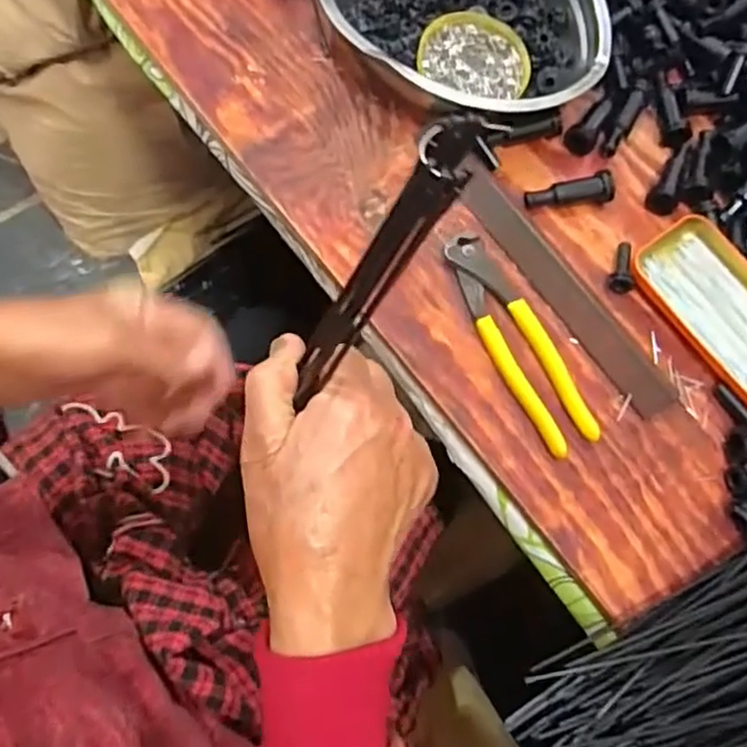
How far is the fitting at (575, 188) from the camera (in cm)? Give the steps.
Opposite edges: (525, 206), (614, 182)
Physical size ≈ 6.9 cm
Size in the image = √((614 - 525)² + (206 - 182)²) = 92 px
Focal length ≈ 690 px
Distance from the camera = focal length × physical size / size in the image = 690 × 6.9 / 92 = 51.8 cm
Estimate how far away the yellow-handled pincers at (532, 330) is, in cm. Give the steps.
Opposite edges: (454, 237), (600, 433)
Physical size ≈ 16.6 cm
Size in the image = √((600 - 454)² + (433 - 237)²) = 244 px
Distance from the camera = focal length × physical size / size in the image = 690 × 16.6 / 244 = 46.9 cm
